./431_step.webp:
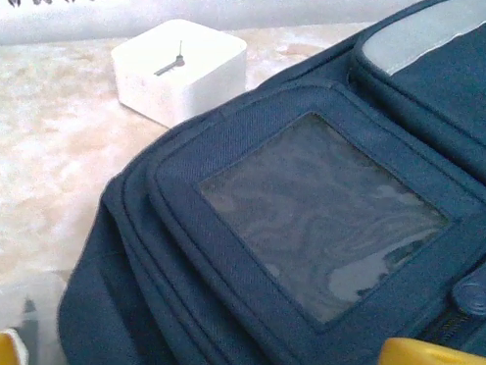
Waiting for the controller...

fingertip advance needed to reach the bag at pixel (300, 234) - 3 inches.
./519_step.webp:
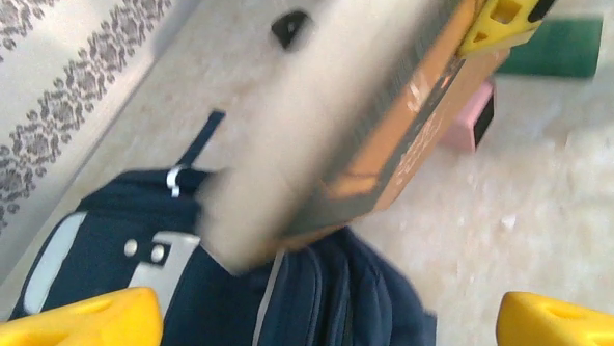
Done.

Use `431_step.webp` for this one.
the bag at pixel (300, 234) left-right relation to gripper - Right.
